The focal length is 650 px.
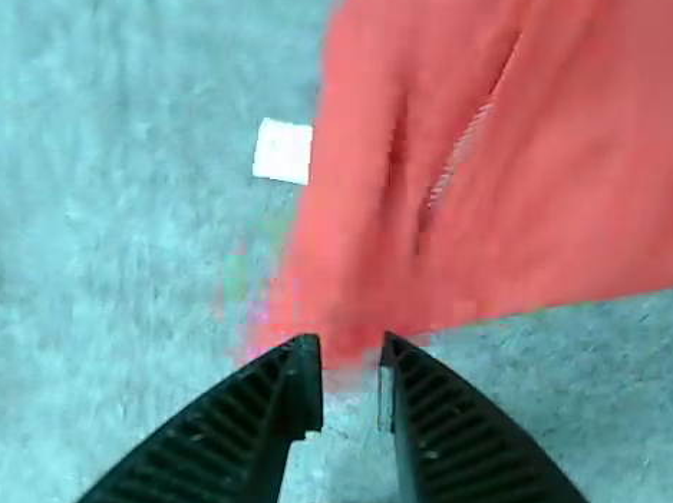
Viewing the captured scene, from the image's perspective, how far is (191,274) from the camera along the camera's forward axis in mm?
226

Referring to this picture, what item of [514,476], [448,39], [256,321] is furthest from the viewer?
[256,321]

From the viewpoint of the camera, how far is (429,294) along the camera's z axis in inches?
8.65

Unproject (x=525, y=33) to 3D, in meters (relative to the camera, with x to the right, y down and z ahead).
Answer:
(0.052, -0.060, 0.179)

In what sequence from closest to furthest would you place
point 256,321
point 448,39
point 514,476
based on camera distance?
point 514,476, point 448,39, point 256,321

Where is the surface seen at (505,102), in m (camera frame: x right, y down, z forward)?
(0.049, -0.043, 0.189)

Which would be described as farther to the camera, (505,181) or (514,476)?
(505,181)

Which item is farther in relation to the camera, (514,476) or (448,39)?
(448,39)

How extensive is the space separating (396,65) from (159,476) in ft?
0.445

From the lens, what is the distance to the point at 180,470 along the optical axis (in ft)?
0.306

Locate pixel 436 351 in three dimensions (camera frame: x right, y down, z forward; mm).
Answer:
(36, 36, 232)

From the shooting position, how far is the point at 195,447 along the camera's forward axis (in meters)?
0.098

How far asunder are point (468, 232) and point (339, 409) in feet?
0.285

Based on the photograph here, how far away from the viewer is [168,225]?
0.219m

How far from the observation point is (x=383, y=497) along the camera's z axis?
0.888ft

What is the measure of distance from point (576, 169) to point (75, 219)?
164 millimetres

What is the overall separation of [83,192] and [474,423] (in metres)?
0.160

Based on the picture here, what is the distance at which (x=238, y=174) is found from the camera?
0.209 metres

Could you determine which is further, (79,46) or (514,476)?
(79,46)

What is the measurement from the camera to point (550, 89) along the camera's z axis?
186 millimetres

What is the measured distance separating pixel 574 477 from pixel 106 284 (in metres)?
0.199

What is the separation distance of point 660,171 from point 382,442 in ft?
0.461

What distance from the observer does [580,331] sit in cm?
23.2
